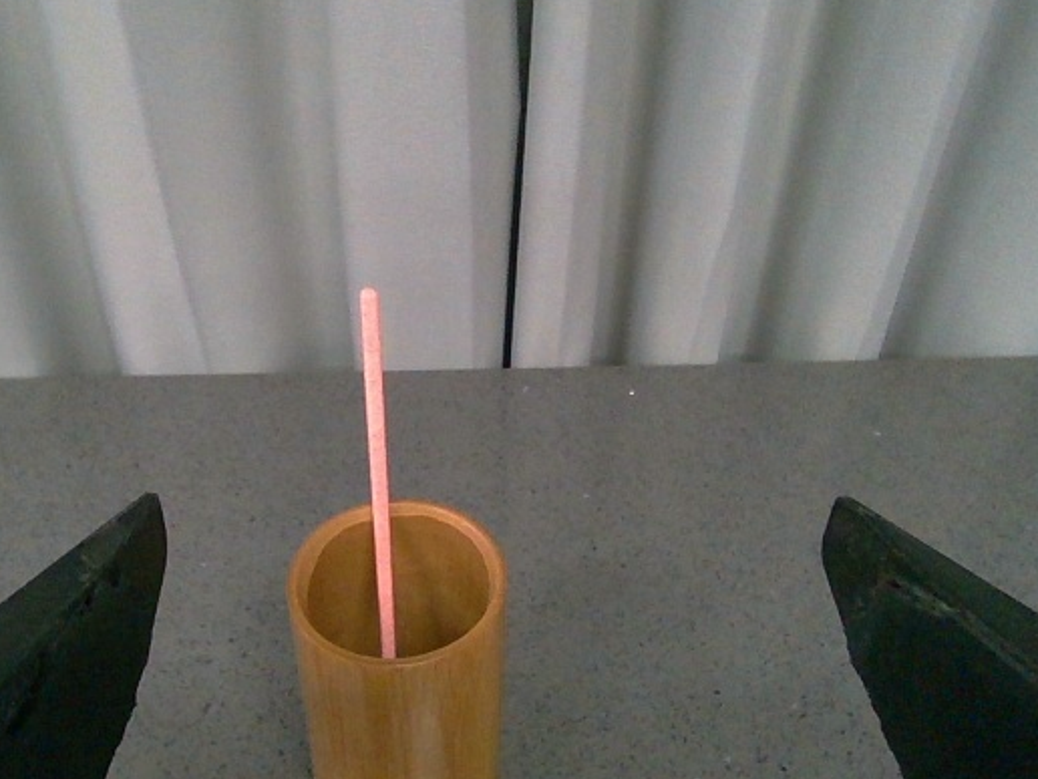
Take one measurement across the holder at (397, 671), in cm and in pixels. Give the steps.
True span: about 7.1 cm
Edge pixels: (298, 656), (501, 656)
Span in the image = 501 - 298 = 203 px
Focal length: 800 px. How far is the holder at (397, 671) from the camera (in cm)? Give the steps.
Distance = focal length * true span / span in the image = 800 * 7.1 / 203 = 28.0 cm
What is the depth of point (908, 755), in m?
0.085
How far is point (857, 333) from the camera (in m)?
0.649
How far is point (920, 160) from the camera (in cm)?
57.0
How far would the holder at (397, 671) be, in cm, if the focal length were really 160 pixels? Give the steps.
Distance = focal length * true span / span in the image = 160 * 7.1 / 203 = 5.6 cm
